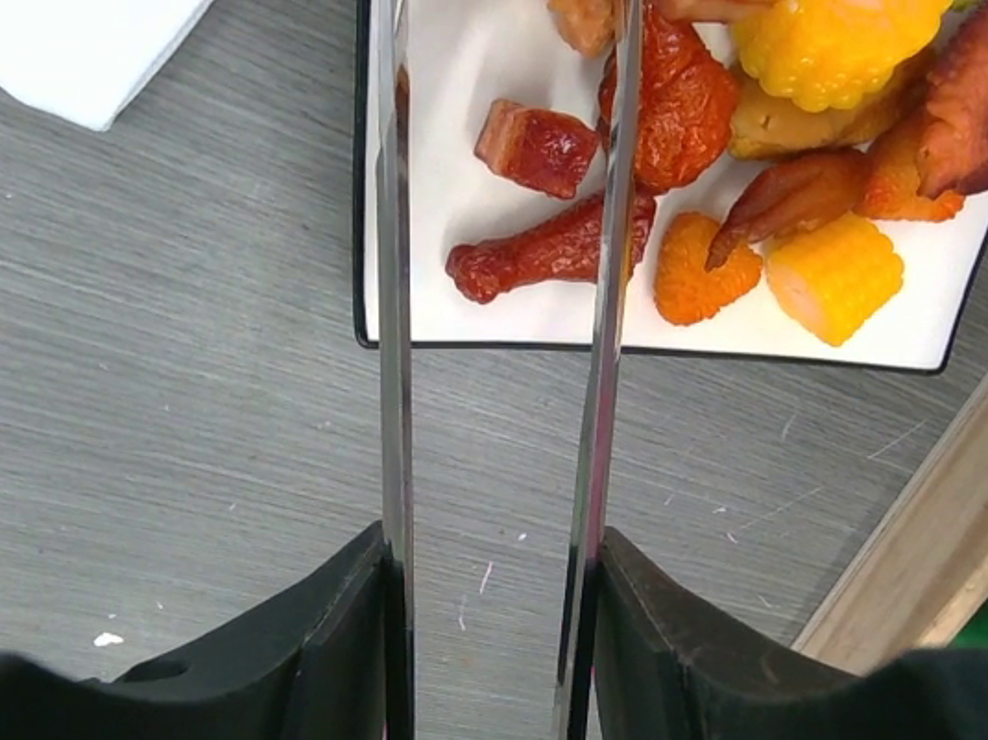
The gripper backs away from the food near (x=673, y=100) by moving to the left.
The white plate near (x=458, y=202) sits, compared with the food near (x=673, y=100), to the left in the photo.
